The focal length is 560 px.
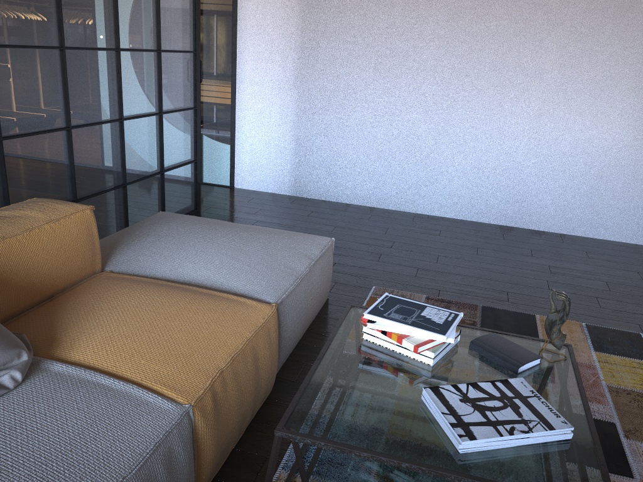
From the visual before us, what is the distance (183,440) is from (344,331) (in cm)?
63

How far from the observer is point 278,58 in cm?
470

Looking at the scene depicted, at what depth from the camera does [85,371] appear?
1500 millimetres

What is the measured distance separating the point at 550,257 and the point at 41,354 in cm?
336

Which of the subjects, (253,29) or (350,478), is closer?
(350,478)

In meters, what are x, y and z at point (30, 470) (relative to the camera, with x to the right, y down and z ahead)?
(-0.60, 0.47, 1.16)

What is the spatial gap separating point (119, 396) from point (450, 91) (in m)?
3.71

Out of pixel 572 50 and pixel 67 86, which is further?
pixel 572 50

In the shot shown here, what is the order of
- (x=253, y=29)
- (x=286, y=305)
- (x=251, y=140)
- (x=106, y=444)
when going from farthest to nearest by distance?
(x=251, y=140) → (x=253, y=29) → (x=286, y=305) → (x=106, y=444)

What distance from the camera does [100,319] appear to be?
176cm

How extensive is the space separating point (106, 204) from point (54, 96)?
2.30ft

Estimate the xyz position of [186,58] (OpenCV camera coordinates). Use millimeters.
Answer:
(-903, -1251, 3733)

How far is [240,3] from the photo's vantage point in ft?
15.3

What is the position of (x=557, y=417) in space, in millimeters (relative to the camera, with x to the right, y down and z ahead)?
(592, 434, 1397)

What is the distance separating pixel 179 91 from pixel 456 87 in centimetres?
212

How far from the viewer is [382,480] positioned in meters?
1.49

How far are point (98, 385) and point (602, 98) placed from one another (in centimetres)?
404

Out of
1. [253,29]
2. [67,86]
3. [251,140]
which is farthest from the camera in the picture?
[251,140]

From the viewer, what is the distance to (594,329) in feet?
9.40

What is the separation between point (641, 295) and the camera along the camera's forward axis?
3.37 meters

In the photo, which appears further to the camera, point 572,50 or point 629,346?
point 572,50

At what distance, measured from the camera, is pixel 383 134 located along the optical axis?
4.65 m

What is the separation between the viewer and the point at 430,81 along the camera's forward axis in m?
4.42
